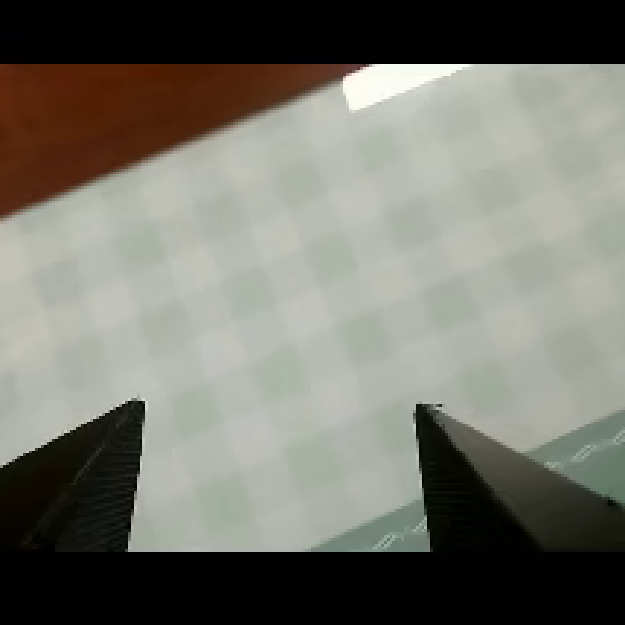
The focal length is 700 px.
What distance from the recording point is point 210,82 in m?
0.670

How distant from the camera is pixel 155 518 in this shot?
56.6cm

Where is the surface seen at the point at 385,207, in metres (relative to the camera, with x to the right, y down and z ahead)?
(0.065, -0.094, 0.633)

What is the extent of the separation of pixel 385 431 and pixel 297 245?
18.1 cm

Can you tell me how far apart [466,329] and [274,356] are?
166 millimetres

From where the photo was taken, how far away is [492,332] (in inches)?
23.76

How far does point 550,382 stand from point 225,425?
276 millimetres

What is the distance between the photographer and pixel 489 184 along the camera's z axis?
0.635 metres

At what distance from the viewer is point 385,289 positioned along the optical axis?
2.017 ft

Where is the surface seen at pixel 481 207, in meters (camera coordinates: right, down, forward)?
(0.150, -0.094, 0.630)

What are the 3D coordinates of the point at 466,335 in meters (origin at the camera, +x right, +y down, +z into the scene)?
(0.132, 0.020, 0.603)

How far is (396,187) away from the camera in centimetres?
63.7

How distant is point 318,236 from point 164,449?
0.229 meters

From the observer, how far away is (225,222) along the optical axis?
0.633 m

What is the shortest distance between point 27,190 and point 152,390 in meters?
0.227

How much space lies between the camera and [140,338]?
23.90 inches

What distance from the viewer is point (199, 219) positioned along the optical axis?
633 millimetres

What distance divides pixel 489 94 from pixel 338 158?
0.153 m
